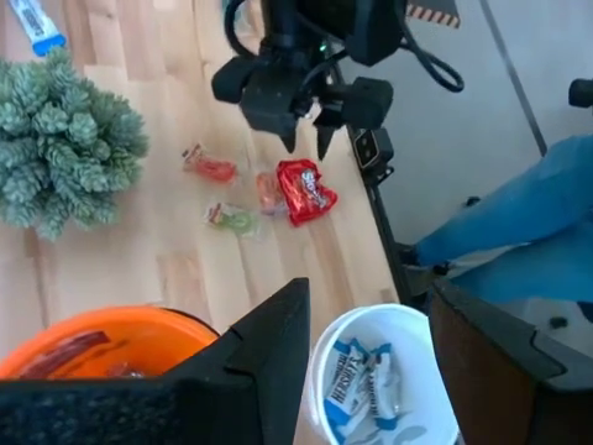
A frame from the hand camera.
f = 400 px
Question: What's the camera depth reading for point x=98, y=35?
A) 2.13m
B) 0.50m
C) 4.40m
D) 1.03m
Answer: B) 0.50m

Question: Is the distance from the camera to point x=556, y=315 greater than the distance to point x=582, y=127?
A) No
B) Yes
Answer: A) No

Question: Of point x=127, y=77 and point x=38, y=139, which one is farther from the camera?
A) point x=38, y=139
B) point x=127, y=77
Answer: B) point x=127, y=77

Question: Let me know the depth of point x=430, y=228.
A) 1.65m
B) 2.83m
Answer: A) 1.65m

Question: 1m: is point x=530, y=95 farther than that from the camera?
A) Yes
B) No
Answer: A) Yes

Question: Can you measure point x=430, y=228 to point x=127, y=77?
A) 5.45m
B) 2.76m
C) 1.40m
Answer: C) 1.40m

